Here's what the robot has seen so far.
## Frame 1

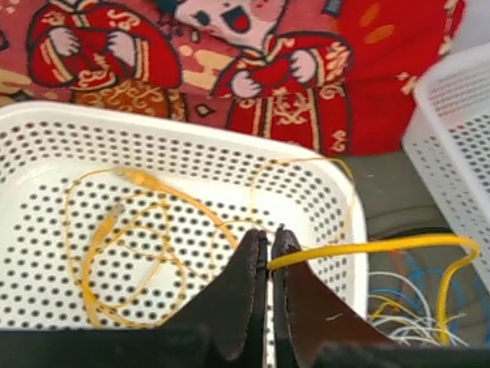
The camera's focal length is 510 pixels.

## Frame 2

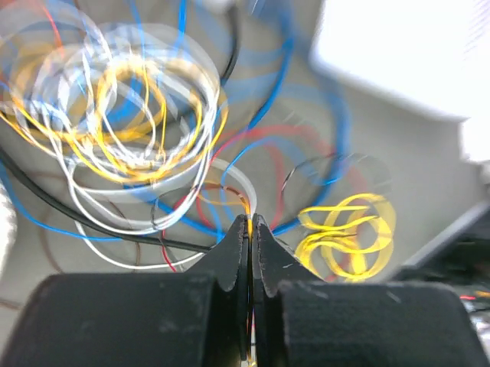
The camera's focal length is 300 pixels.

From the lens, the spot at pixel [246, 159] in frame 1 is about 486 millimeters away.
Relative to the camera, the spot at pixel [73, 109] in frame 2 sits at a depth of 246 millimeters.
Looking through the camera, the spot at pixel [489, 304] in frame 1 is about 550 millimeters away.
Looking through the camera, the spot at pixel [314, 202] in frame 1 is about 505 millimeters away.
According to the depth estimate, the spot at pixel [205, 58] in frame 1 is 442 millimeters from the camera.
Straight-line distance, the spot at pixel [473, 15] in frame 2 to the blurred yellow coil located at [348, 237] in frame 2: 327 millimeters.
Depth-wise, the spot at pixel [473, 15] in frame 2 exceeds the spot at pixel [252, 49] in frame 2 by 72 millimeters.
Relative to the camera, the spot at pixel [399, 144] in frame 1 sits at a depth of 587 millimeters.
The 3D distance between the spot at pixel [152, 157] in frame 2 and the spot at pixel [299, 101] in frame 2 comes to 164 millimeters.
